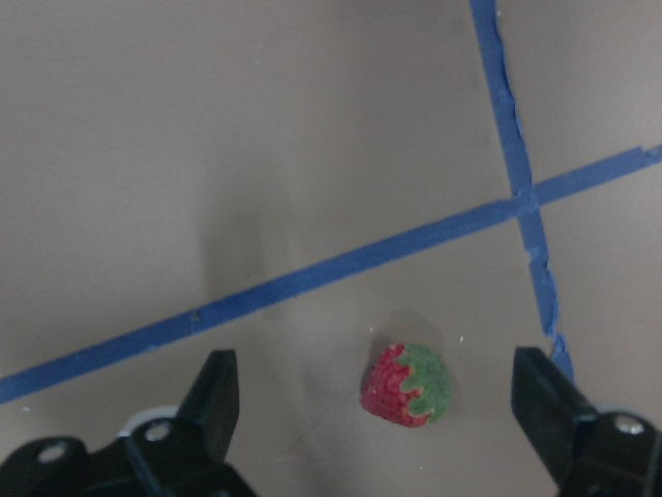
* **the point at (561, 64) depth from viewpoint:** 18.7 cm
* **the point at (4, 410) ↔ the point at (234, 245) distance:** 10.8 cm
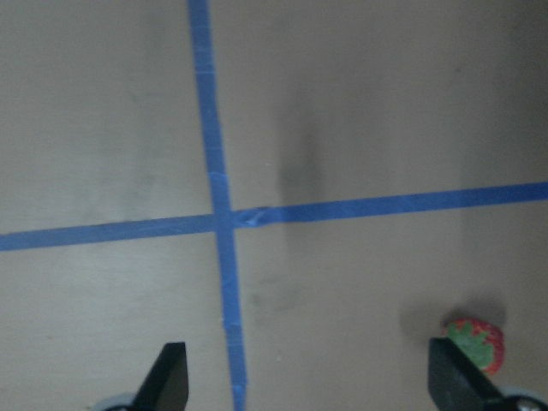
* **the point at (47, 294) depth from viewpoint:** 22.4 cm
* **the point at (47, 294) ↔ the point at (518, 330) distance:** 27.2 cm
